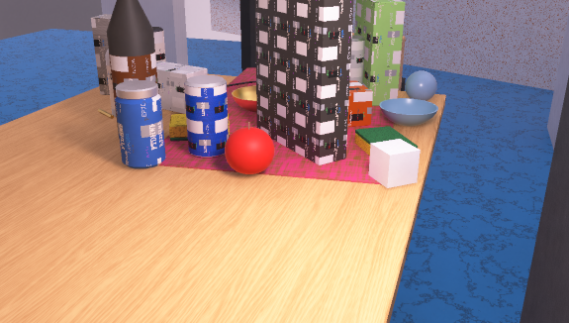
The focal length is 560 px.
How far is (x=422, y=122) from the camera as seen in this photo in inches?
40.76

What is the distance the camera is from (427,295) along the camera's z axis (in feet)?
5.981

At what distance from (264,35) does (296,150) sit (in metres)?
0.199

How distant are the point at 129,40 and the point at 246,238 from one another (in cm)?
42.4

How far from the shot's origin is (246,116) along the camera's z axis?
1106 mm

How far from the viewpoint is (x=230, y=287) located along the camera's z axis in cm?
58.0

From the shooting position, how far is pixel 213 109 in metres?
0.869

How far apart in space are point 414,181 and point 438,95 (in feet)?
1.656

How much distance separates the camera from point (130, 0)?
2.969 feet

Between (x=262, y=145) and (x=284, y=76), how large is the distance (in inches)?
6.04

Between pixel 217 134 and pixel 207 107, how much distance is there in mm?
48

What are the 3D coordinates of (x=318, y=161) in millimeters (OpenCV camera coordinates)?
(52, 1, 875)

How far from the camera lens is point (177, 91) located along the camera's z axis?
3.637ft

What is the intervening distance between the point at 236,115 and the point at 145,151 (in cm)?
29.9

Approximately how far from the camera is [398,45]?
3.711ft

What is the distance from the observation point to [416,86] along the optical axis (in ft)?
3.849

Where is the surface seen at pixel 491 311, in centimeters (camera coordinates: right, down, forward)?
(64.5, 46.8, 174.8)

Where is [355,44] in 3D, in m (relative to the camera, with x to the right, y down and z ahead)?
(0.147, -0.242, 1.154)
